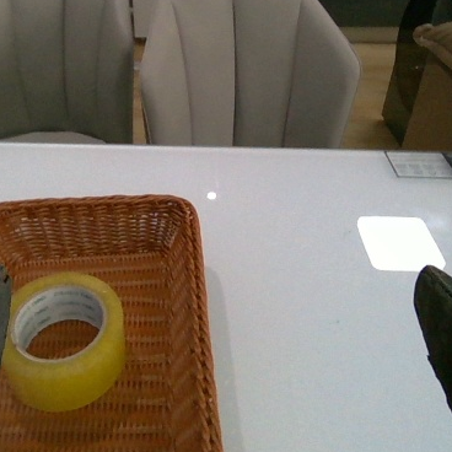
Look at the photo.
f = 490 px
Operator: how much to move the arm left or right and up or down so it lines up with the tape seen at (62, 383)
(Unit: cm) Round it. Tell me briefly.
Robot: Just 10 cm to the left and 27 cm down.
Operator: Along the direction of approach, how far does the tape lie ahead of the tips, in cm? Round it. Tell me briefly.
Robot: About 17 cm.
